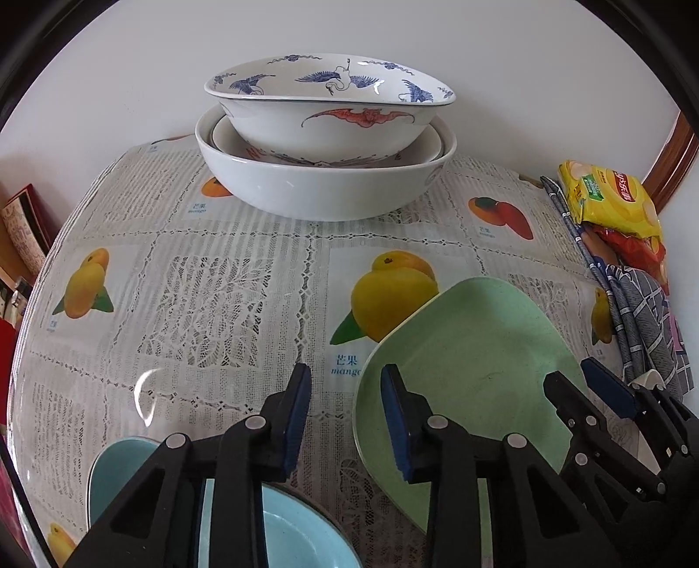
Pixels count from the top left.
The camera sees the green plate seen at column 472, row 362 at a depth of 5.9 in.
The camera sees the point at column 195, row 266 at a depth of 6.3 in.
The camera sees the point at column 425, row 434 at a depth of 2.9 in.
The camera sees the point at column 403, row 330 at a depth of 5.1 in.
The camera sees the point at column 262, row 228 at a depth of 7.2 in.
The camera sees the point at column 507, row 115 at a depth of 9.4 in.
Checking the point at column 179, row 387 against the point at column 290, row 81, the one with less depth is the point at column 179, row 387.
